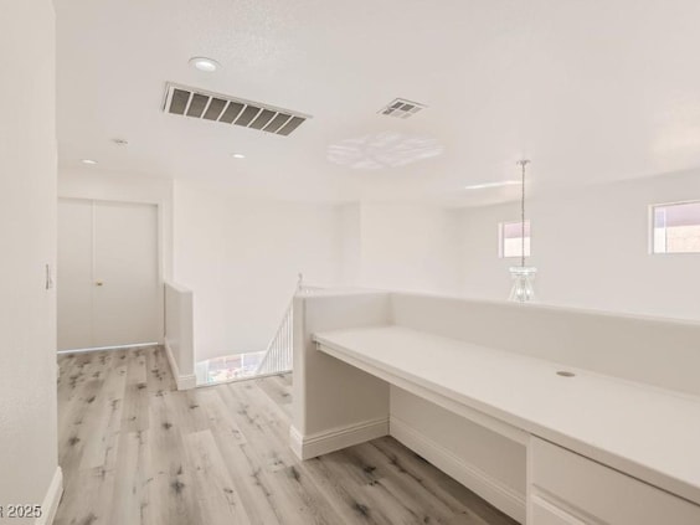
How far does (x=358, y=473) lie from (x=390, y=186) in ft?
14.7

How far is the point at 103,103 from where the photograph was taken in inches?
113

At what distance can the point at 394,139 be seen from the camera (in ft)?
12.0

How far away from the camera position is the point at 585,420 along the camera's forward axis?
41.0 inches

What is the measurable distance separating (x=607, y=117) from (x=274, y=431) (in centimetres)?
368

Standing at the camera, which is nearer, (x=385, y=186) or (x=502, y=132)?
(x=502, y=132)

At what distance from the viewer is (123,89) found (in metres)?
2.64

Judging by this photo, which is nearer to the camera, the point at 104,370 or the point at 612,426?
the point at 612,426

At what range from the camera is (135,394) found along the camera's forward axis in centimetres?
352

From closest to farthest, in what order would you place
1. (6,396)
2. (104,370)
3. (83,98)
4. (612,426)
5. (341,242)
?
(612,426), (6,396), (83,98), (104,370), (341,242)

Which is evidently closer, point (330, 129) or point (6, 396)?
point (6, 396)

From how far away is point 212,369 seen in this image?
6454 mm

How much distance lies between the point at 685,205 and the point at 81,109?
7.06 metres

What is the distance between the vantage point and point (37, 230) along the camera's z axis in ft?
5.68

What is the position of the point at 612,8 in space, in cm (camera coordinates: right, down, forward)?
(125, -121, 169)

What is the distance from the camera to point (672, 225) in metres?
5.03

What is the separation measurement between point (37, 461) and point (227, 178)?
166 inches

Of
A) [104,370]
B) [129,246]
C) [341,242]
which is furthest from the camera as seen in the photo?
[341,242]

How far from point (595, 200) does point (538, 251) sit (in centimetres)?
131

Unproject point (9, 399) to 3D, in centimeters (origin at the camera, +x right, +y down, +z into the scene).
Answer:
(-116, 47, 131)

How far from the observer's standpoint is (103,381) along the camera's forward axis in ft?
12.6

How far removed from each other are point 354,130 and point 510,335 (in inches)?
91.8

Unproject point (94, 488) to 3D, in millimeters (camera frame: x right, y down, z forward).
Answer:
(-1408, 1251, 2104)
